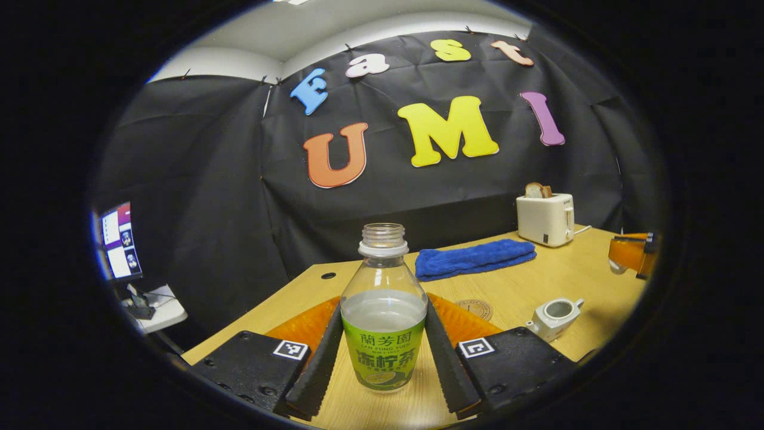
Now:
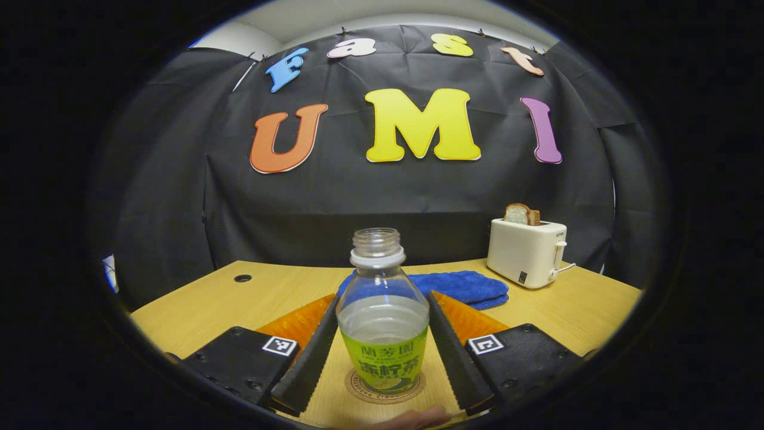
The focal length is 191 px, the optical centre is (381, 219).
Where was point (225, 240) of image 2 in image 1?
[295, 250]
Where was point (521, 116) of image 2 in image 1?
[524, 109]
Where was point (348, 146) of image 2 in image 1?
[394, 156]
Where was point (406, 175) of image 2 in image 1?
[445, 173]
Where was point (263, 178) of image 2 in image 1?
[327, 192]
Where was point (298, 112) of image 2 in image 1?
[342, 132]
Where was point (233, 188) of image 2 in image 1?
[298, 203]
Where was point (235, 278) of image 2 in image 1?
[322, 277]
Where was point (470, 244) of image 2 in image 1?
[504, 219]
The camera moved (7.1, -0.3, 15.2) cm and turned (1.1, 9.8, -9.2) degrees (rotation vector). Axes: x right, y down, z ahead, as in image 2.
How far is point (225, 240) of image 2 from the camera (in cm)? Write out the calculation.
Same point in image 1: (295, 250)
Lens distortion: too large to triangulate
Depth by eye ≈ 55.4 cm
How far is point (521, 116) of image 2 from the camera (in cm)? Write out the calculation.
Same point in image 1: (524, 109)
Lens distortion: too large to triangulate
Depth by eye ≈ 44.7 cm
